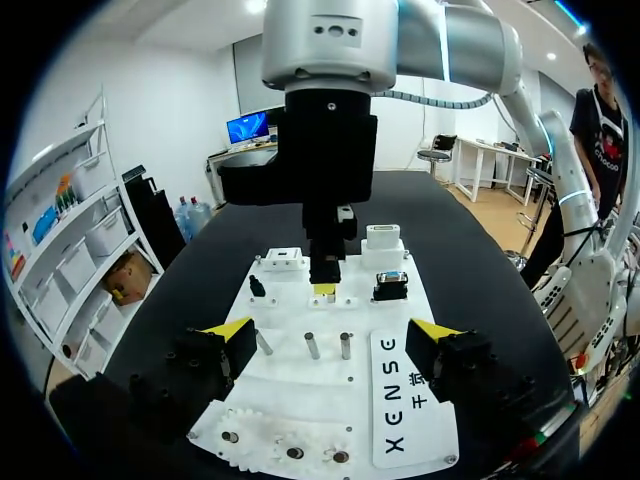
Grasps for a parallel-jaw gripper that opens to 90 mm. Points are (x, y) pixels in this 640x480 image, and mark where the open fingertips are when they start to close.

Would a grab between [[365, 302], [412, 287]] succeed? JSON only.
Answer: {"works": true}

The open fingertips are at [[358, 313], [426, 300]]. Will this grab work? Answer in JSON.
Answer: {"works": false, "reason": "slips"}

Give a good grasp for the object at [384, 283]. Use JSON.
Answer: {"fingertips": [[356, 298], [421, 288]]}

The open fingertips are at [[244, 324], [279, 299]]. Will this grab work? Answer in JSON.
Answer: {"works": false, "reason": "misses"}

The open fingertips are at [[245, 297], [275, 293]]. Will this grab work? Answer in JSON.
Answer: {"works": true}

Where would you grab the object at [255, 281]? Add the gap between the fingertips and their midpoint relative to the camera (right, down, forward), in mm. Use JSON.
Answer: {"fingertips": [[245, 297], [275, 291]], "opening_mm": 42, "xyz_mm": [-88, 64, 253]}

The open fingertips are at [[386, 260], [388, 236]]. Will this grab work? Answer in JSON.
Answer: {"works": true}

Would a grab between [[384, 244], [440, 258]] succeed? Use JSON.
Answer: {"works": false, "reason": "finger_hits_object"}

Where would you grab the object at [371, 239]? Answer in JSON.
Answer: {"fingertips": [[356, 238], [407, 254]]}

